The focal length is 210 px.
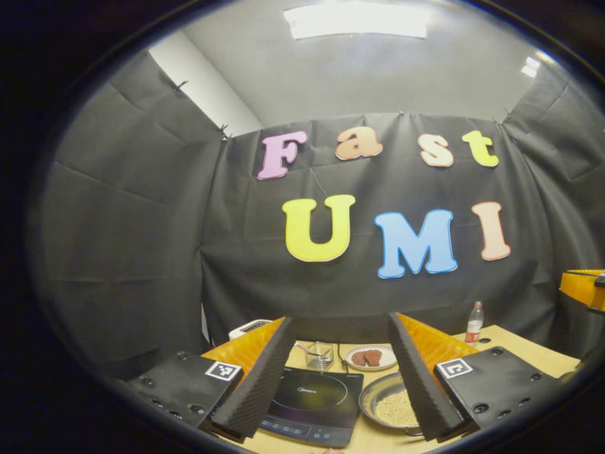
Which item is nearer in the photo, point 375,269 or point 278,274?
point 375,269

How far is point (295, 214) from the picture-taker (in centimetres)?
99.6

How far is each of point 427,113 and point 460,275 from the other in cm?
109.9

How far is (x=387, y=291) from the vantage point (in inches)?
30.71

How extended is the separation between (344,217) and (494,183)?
0.884m

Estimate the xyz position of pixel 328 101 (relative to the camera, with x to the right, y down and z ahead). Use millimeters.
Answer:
(263, -1909, 2200)

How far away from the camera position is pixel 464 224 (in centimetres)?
72.5

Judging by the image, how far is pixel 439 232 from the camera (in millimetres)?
761

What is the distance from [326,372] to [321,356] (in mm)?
81

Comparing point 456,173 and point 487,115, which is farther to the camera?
point 487,115

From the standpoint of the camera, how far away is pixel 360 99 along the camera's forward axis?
2.078 metres

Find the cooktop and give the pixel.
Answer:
[314,403]

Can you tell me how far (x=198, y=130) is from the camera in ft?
3.569

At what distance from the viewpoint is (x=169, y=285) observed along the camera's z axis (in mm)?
788

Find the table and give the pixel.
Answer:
[525,350]

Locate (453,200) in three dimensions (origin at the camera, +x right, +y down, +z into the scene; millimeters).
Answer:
(718, -151, 767)

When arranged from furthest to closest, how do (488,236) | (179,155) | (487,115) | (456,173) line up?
1. (487,115)
2. (179,155)
3. (456,173)
4. (488,236)

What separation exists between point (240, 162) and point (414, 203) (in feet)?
3.508

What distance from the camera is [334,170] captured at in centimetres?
99.9
